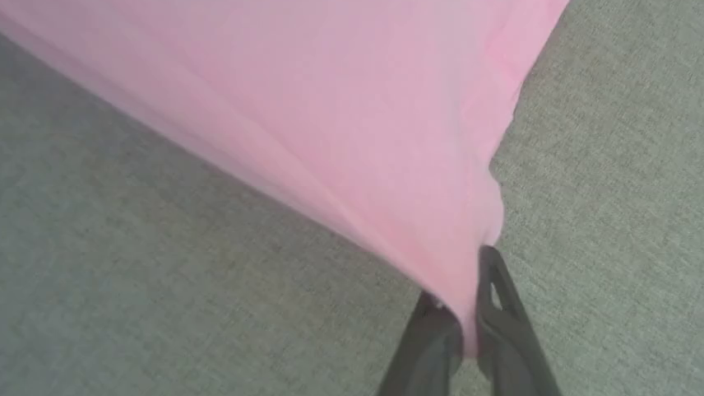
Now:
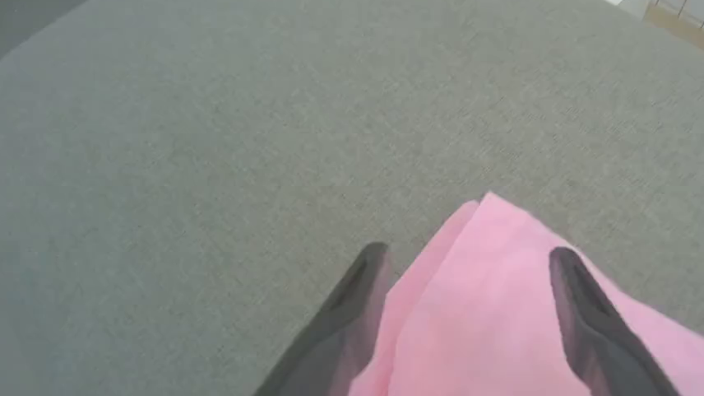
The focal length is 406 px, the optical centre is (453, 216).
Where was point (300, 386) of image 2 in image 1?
on the gripper
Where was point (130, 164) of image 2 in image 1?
out of view
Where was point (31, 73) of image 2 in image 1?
out of view
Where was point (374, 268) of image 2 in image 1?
moved
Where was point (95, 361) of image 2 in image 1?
out of view
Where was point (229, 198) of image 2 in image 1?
out of view
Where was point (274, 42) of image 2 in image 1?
out of view
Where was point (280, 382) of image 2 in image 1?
on the gripper
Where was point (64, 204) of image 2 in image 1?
out of view
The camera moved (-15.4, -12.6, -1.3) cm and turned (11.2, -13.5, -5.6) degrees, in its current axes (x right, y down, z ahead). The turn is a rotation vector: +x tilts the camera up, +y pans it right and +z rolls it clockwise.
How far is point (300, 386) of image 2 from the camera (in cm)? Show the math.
In image 1: it moves with the camera, so can't triangulate
Depth by eye ≈ 6.9 cm
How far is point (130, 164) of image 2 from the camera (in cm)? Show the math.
In image 1: out of view, so can't triangulate
Depth by eye ≈ 26.9 cm
